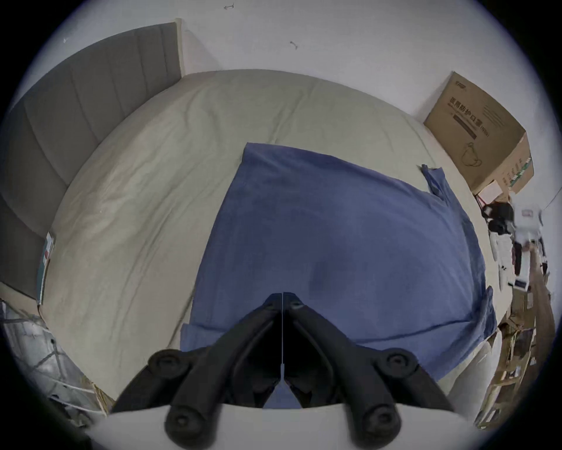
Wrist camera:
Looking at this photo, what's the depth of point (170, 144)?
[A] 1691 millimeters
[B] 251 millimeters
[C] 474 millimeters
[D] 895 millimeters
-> B
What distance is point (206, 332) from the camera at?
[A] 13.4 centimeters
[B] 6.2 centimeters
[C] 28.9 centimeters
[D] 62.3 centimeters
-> A
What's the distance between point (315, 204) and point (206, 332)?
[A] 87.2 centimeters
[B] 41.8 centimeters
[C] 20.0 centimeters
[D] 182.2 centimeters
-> C
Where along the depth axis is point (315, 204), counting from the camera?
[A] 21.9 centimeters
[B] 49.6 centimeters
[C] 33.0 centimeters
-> A
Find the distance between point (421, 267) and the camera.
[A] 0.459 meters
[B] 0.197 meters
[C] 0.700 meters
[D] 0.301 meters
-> B
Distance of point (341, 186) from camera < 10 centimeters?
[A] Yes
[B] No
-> B
